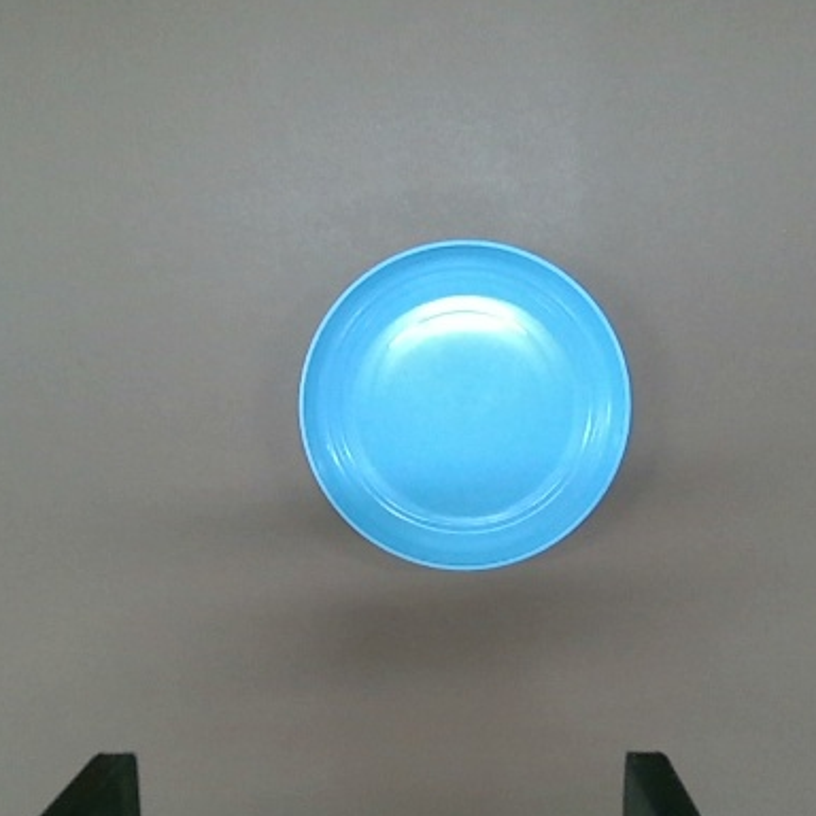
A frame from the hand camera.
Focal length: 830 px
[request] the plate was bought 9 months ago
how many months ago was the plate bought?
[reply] the plate was bought 9 months ago.
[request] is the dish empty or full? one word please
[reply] empty
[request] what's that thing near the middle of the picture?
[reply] it's a round blue plate.
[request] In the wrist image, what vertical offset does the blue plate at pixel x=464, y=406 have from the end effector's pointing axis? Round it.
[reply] Up by 6 cm
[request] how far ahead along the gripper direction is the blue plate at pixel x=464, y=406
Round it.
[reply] 35 cm
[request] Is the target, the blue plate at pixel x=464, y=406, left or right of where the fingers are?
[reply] Right
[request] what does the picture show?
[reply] a round, shiny blue plate sits on a plain grey surface, with two dark gripper tips at the bottom edge.
